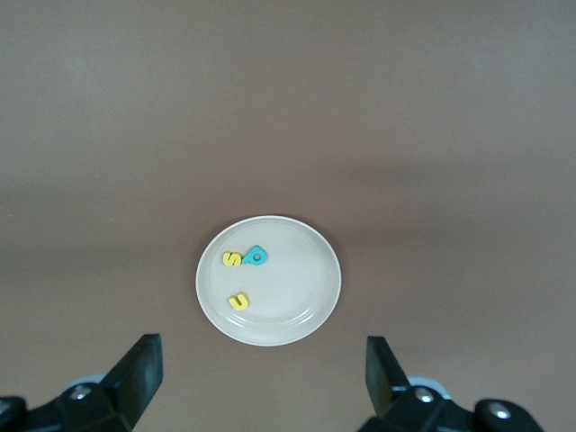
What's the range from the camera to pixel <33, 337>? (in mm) That's 511 millimeters.
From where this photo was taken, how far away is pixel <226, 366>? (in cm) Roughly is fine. 54 centimeters, roughly.
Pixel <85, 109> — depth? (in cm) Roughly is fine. The depth is 42 centimeters.
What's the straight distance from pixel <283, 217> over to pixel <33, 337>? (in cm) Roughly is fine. My estimate is 42 centimeters.
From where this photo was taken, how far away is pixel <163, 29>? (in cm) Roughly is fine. Estimated at 40 centimeters.
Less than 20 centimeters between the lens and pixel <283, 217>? No.
